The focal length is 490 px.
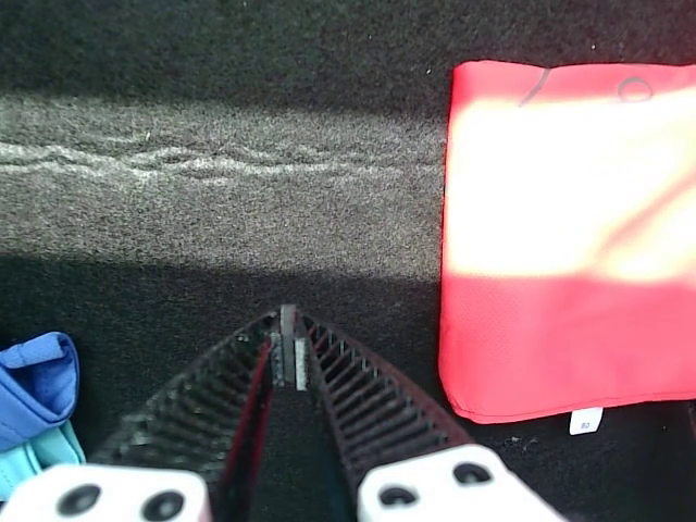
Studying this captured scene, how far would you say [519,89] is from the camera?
18.6 cm

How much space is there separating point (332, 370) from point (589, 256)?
140mm

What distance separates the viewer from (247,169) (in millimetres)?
195

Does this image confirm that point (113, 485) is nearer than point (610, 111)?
Yes

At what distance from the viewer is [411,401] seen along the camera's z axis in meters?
0.095

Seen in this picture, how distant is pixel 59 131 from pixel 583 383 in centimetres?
23.5

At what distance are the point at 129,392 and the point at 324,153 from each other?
0.443 feet

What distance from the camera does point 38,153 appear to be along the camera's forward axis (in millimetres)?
189

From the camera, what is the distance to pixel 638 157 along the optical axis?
0.190 m

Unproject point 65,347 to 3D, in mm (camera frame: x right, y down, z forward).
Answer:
(-109, 38, 201)

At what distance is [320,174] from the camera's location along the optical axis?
197mm

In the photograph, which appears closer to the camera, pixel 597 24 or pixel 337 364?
pixel 337 364

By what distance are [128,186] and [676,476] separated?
0.291m

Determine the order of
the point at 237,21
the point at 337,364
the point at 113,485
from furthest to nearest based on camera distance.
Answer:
the point at 237,21
the point at 337,364
the point at 113,485

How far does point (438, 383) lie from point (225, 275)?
10.6cm

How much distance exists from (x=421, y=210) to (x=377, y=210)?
1.8cm

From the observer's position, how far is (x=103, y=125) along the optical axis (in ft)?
0.613

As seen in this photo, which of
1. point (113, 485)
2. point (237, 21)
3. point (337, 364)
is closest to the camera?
point (113, 485)

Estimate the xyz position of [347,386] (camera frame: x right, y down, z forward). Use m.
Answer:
(0.002, 0.027, 0.101)

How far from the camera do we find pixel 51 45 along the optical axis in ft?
0.584

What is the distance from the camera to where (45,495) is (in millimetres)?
71

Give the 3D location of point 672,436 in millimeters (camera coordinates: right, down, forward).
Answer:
(163, 89, 240)
